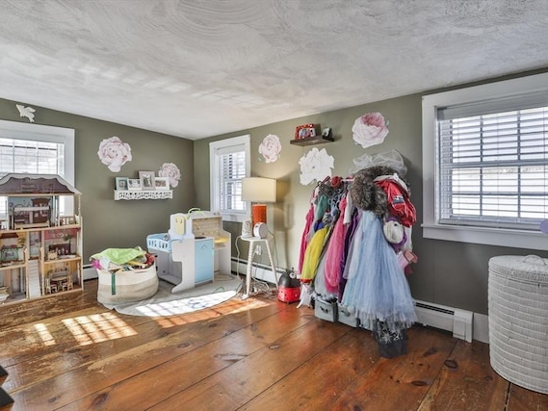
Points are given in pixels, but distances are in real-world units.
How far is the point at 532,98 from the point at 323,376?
7.89ft

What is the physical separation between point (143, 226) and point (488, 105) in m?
4.26

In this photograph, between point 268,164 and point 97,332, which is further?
point 268,164

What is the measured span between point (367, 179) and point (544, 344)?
144 cm

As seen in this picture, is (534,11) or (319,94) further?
(319,94)

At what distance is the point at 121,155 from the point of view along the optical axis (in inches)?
163

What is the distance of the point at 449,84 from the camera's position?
2.39m

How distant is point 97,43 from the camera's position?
1.91 m

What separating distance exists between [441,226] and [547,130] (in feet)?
3.17

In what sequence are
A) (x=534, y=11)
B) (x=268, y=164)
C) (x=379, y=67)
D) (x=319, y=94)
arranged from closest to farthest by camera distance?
(x=534, y=11), (x=379, y=67), (x=319, y=94), (x=268, y=164)

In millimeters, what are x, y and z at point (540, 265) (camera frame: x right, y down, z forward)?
(1627, 364, 1806)

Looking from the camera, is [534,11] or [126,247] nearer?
[534,11]

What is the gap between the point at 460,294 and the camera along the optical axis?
7.91 ft

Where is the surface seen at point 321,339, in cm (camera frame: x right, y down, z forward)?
(37, 105, 236)

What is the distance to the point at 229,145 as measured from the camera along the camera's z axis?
4.36 m

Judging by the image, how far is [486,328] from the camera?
89.4 inches

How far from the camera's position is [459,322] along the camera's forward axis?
7.65ft

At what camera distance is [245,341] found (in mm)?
2328

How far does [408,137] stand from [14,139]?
4100 millimetres

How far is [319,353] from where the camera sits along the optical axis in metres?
2.15

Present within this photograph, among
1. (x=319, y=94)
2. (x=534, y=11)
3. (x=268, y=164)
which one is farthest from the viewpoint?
(x=268, y=164)

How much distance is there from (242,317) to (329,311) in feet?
2.62

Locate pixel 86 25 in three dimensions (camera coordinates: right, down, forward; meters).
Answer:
(-1.05, -1.01, 1.72)
